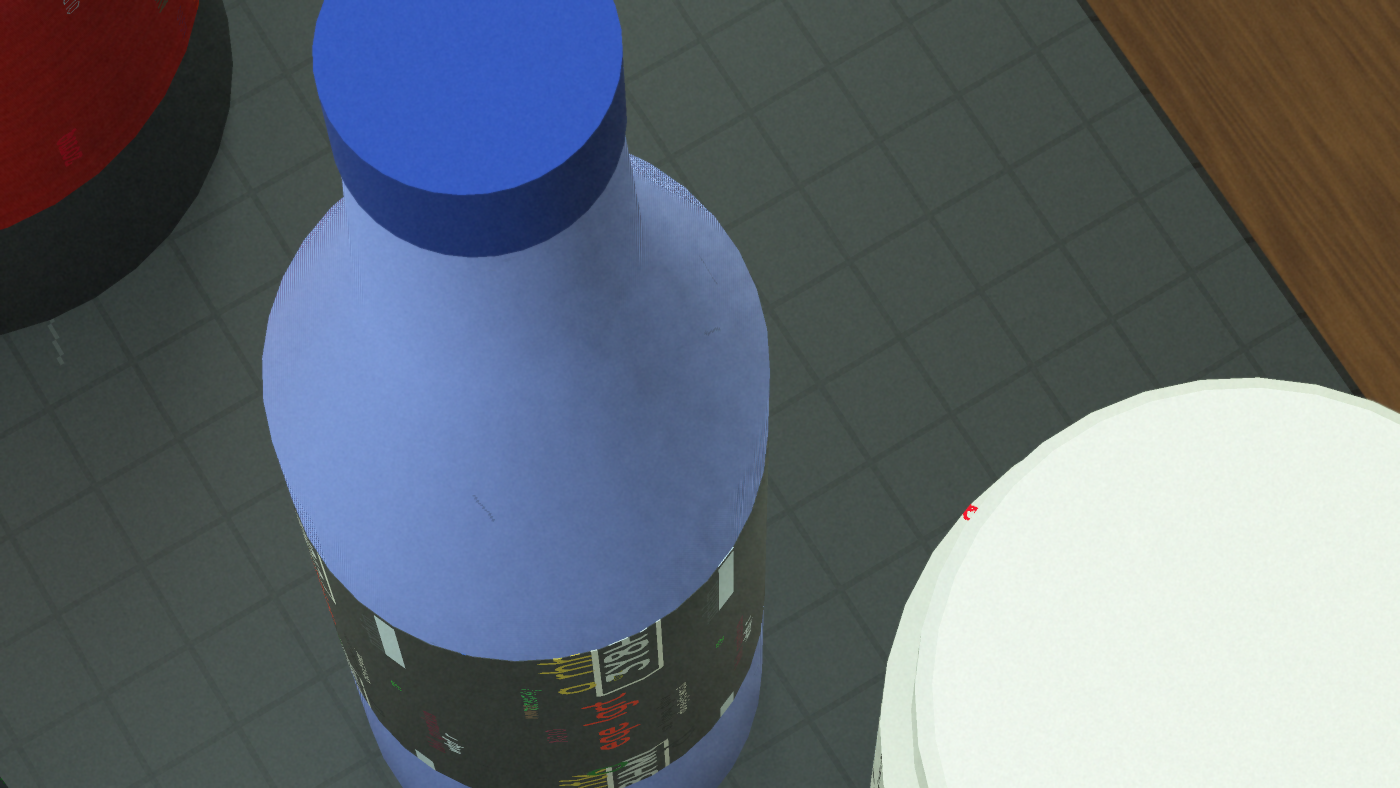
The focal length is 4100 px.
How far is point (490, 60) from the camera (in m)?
0.396
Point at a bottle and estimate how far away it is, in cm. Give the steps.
Position in the image: (522, 410)
Edges: (263, 394), (768, 394)
Size in pixels = 768 - 263 = 505 px
Real size ~ 5.9 cm
Distance = focal length * real size / size in pixels = 4100 * 5.9 / 505 = 47.9 cm
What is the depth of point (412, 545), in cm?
46.9
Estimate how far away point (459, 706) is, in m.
0.524
